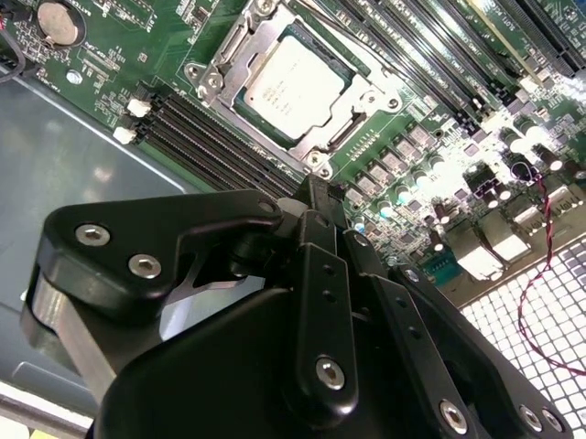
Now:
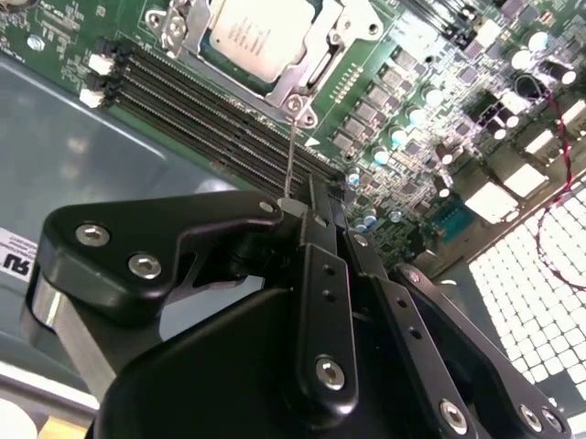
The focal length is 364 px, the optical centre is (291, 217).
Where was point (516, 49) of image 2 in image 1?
[515, 136]
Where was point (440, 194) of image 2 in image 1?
[435, 248]
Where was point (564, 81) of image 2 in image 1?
[552, 168]
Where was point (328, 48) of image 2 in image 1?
[351, 115]
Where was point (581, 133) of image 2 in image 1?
[562, 211]
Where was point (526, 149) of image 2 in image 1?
[514, 219]
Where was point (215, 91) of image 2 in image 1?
[241, 138]
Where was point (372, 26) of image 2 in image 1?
[392, 101]
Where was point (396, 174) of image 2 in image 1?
[396, 225]
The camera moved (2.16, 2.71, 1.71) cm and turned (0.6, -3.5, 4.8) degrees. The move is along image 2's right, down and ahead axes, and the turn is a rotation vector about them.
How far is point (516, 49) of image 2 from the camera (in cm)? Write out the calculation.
Match in image 1: (515, 136)
Lens distortion: small
Without the rotation = (515, 136) rotated by (-0.6, 3.5, -4.8) degrees = (538, 117)
Shift in y = 117 - 49 = 68 px
Pixels from centre = 117 - 217 = -100 px
Depth = (focal length * move down - pixels from centre * move ahead) / shift = (364 * 2.71 - (-100) * 1.71) / 68 = (986.44 - (-171)) / 68 = 1157.44 / 68 = 17.0 cm
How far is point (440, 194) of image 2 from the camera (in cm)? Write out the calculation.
Match in image 1: (435, 248)
Lens distortion: small
Without the rotation = (435, 248) rotated by (-0.6, 3.5, -4.8) degrees = (464, 239)
Shift in y = 239 - 194 = 45 px
Pixels from centre = 239 - 217 = 22 px
Depth = (focal length * move down - pixels from centre * move ahead) / shift = (364 * 2.71 - 22 * 1.71) / 45 = (986.44 - 37.62) / 45 = 948.82 / 45 = 21.1 cm
